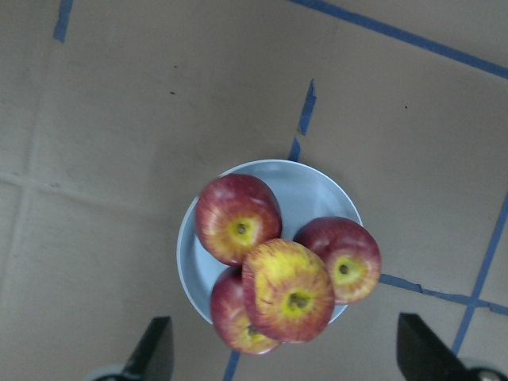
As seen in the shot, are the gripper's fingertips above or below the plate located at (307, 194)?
below
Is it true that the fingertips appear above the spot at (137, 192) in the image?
no
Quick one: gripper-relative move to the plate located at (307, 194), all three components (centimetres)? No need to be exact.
4 centimeters right, 3 centimeters up, 20 centimeters forward
